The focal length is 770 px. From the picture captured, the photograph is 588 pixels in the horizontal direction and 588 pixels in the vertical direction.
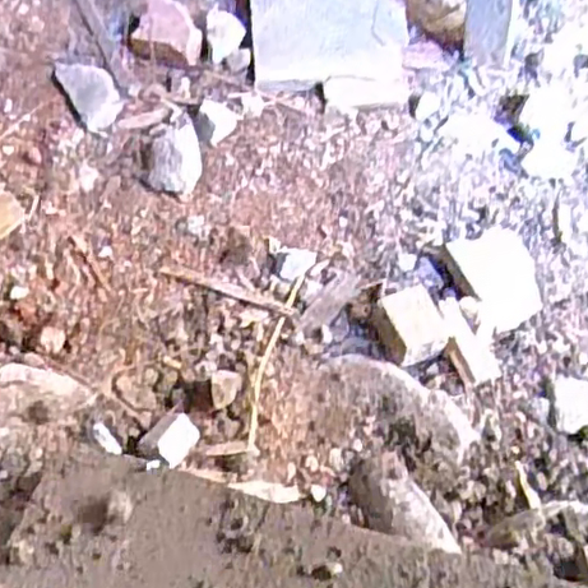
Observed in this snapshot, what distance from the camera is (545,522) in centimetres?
60.2

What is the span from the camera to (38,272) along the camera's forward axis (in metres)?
0.73

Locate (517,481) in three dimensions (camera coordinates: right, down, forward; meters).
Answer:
(0.180, 0.151, 0.624)

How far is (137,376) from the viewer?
67.5 cm

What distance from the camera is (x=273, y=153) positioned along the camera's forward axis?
0.81 meters

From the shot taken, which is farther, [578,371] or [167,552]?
[578,371]

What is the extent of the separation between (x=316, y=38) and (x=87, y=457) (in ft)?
1.75

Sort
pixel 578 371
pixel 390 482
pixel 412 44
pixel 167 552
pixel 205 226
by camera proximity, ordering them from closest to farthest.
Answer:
pixel 167 552 → pixel 390 482 → pixel 578 371 → pixel 205 226 → pixel 412 44

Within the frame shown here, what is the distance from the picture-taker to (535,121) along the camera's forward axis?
0.81 metres

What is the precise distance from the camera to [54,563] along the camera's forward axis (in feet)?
1.82

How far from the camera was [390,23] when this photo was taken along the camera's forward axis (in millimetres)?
885

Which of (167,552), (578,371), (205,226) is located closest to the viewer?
(167,552)

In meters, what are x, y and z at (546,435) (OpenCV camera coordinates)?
(0.210, 0.118, 0.646)

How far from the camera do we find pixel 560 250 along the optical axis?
0.75 metres

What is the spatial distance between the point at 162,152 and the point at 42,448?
1.039 ft

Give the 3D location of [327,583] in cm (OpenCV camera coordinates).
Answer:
(2.3, 20.1, 53.3)

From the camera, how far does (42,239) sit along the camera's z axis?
29.51 inches

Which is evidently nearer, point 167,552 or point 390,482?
point 167,552

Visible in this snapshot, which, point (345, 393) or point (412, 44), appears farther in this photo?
point (412, 44)

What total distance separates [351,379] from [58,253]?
309mm

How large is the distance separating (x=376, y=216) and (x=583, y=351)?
0.756ft

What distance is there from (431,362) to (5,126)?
20.31 inches

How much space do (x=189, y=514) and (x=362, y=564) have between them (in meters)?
0.13
